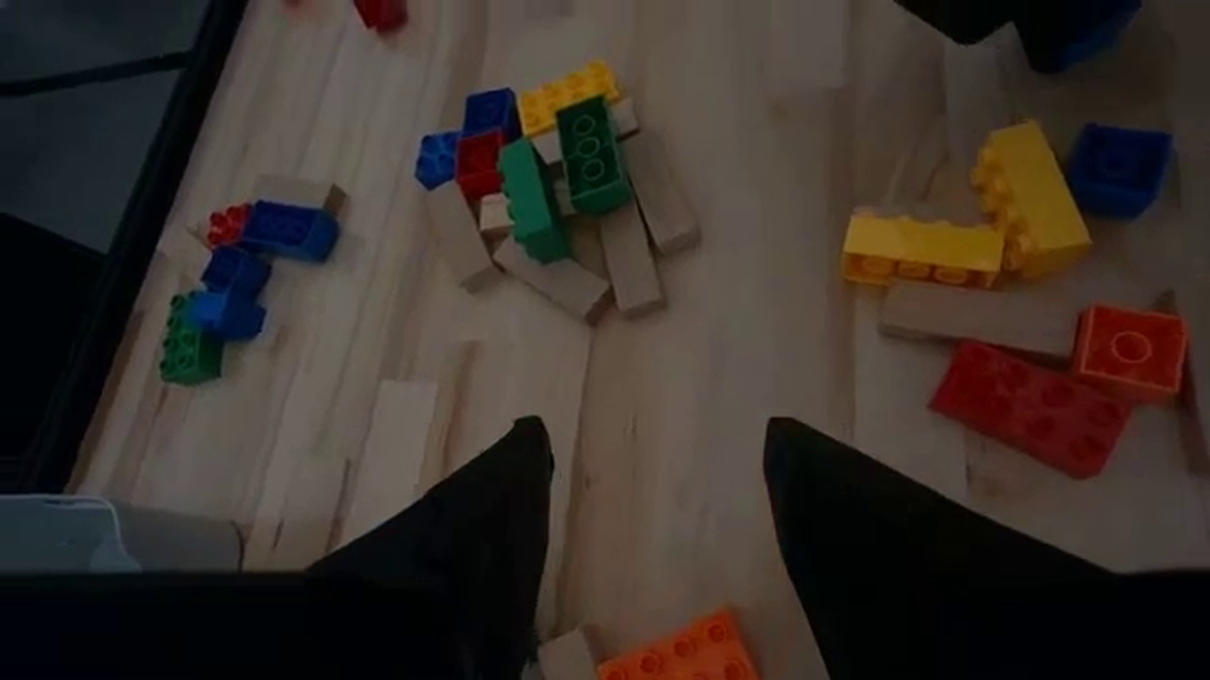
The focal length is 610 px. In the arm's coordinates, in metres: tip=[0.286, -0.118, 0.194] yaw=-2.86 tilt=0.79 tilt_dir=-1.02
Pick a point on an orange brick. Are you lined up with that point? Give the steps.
Orange brick: at (1131, 342)
Where the gripper would land, going straight down: (744, 546)
Gap right in the picture ≈ 0.165 m
Gap up in the picture ≈ 0.072 m
Picture right, in the arm's axes = (cos(yaw), sin(yaw)) = (cos(-2.86), sin(-2.86)) = (-0.961, -0.278)
Picture up, in the arm's axes = (-sin(yaw), cos(yaw)) = (0.278, -0.961)
Move = gap right * picture right + gap up * picture up = 0.165 * (-0.961, -0.278) + 0.072 * (0.278, -0.961) = (-0.139, -0.115) m
Target = tip + move = (0.286, -0.118) + (-0.139, -0.115) = (0.147, -0.233) m
Length of the move = sqrt((-0.139)^2 + (-0.115)^2) = 0.180 m
Lined up (within 0.02 m)? 0.180 >= 0.02, so no
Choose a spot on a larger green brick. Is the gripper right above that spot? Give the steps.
Larger green brick: at (594, 167)
Where the gripper would land, going straight down: (744, 546)
Gap right in the picture ≈ -0.061 m
Gap up in the picture ≈ 0.199 m
Picture right, in the arm's axes = (cos(yaw), sin(yaw)) = (cos(-2.86), sin(-2.86)) = (-0.961, -0.278)
Picture up, in the arm's axes = (-sin(yaw), cos(yaw)) = (0.278, -0.961)
Move = gap right * picture right + gap up * picture up = -0.061 * (-0.961, -0.278) + 0.199 * (0.278, -0.961) = (0.114, -0.174) m
Target = tip + move = (0.286, -0.118) + (0.114, -0.174) = (0.400, -0.292) m
Length of the move = sqrt(0.114^2 + (-0.174)^2) = 0.208 m
Lined up (within 0.02 m)? 0.208 >= 0.02, so no
